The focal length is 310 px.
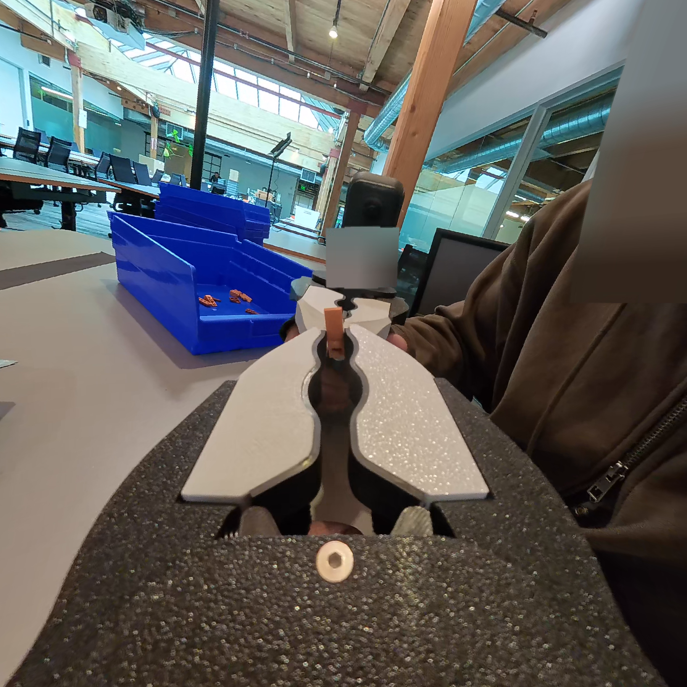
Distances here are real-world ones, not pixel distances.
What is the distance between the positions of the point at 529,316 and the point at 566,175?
461.5 cm

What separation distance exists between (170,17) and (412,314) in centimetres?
634.2

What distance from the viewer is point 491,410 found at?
0.432 m

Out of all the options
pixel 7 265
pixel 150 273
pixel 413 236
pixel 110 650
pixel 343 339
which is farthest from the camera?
pixel 413 236

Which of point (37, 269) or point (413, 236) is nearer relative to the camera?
point (37, 269)

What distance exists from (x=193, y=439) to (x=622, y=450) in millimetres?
292

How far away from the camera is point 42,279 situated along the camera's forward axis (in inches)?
16.42

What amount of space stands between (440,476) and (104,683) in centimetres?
6.1

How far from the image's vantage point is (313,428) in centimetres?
7.8

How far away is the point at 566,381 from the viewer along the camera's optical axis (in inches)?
10.69

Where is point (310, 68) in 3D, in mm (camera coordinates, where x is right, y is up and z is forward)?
(-513, 4331, 4999)

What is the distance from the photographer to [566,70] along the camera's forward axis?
247.3cm

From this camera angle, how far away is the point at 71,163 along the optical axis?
4.778 meters

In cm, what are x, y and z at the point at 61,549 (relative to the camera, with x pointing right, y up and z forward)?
(-13.8, -10.1, 14.5)

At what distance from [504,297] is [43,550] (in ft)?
1.445

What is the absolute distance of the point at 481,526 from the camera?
0.188ft

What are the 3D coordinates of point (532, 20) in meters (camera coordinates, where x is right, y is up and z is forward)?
(1.761, 2.978, 2.974)

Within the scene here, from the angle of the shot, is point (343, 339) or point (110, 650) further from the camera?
point (343, 339)

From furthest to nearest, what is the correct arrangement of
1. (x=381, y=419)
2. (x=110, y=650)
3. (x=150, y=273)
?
1. (x=150, y=273)
2. (x=381, y=419)
3. (x=110, y=650)

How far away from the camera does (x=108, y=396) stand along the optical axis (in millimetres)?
251

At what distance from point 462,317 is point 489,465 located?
0.384 m

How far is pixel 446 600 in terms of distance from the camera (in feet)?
0.145

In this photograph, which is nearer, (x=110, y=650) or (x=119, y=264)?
(x=110, y=650)
